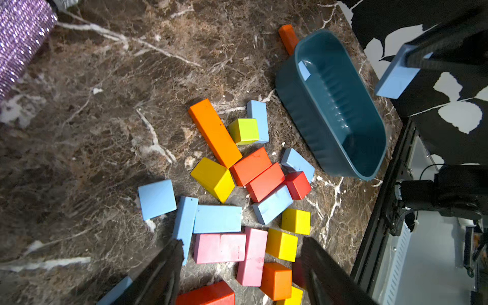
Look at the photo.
After a 180-degree roll of the camera about its lens axis, is the blue block @ (156, 195) pictured to the left or right of the pink bar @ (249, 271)?
=> Right.
If the gripper traveled in a straight line from the camera to each object, which trip would be longer, the blue block @ (156, 195) or the red block @ (270, 179)?
=> The red block.
Is the x-value of the pink bar larger than that of the blue block @ (156, 195) in the image?
=> Yes.
